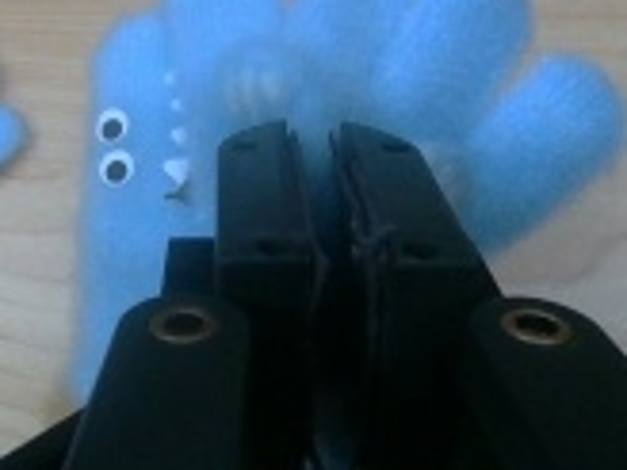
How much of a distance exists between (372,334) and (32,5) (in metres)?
0.191

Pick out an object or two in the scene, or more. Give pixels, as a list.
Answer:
- light-blue glove [376,28]

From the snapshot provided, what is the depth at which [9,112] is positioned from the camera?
210 millimetres

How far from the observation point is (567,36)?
21.6 cm

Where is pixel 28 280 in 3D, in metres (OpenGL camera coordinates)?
(-0.067, -0.011, -0.193)

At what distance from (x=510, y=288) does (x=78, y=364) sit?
0.095 meters

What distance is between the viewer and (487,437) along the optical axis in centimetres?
7.0

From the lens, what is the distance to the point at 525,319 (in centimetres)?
7.8

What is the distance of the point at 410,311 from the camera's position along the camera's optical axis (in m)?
0.079

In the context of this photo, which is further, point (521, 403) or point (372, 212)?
point (372, 212)

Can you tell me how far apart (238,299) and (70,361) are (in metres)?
0.115

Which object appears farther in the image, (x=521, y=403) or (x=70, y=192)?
(x=70, y=192)

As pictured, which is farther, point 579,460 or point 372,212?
point 372,212

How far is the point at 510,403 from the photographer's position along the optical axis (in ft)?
0.220

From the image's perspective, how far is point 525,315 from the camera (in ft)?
0.256

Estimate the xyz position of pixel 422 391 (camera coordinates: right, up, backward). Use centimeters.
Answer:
(1.0, -1.5, -8.1)

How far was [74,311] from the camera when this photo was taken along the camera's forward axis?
7.39 inches
